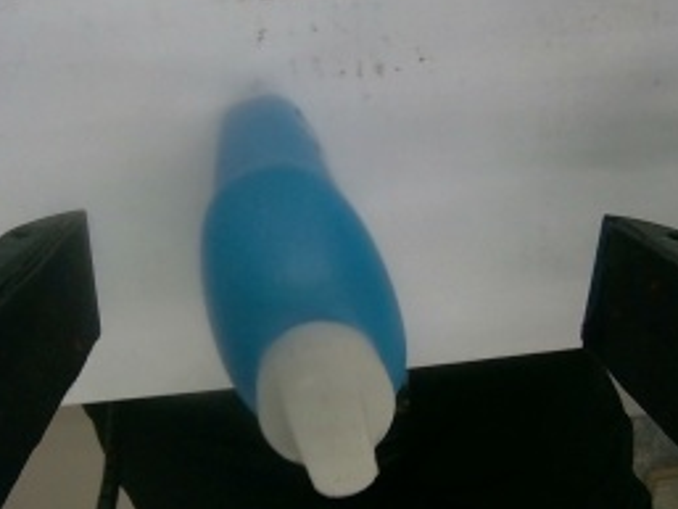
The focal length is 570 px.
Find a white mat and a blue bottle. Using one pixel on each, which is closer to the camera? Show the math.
White mat: pixel (539, 83), depth: about 32.0 cm
Blue bottle: pixel (299, 280), depth: about 16.3 cm
Compare the depths: 16.3 < 32.0
Closer to the camera: blue bottle
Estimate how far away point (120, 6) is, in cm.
28.5
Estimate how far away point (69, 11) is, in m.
0.284
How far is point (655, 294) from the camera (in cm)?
8.2
